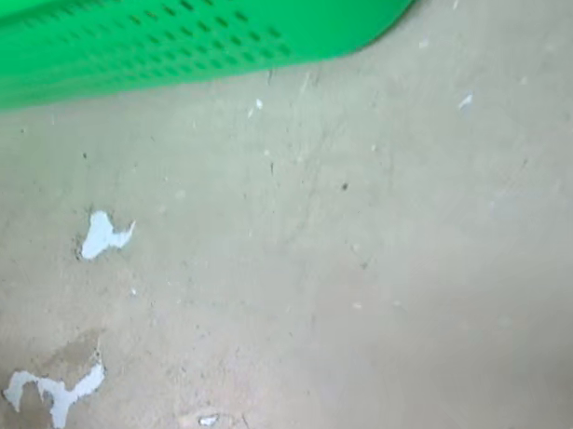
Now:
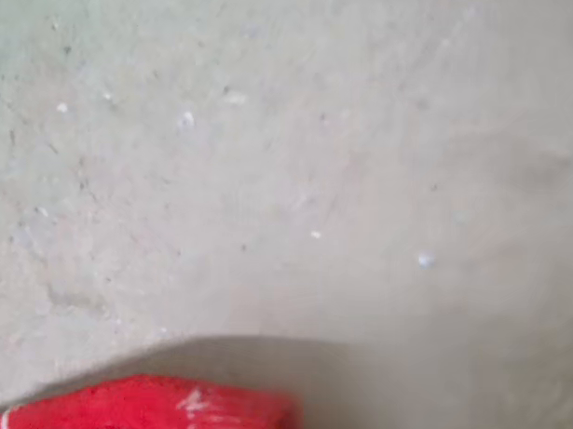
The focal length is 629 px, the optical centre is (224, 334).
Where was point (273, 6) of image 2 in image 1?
[539, 264]
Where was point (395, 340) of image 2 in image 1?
out of view
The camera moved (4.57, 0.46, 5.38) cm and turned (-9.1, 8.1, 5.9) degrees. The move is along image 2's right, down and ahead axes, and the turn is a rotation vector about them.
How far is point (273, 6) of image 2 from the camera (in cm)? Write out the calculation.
In image 1: (539, 264)
Lens distortion: small, but non-square pixels can throw off triangulation
Depth ≈ 11.3 cm
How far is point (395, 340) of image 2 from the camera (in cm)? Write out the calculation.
In image 1: out of view, so can't triangulate
Depth ≈ 9.8 cm
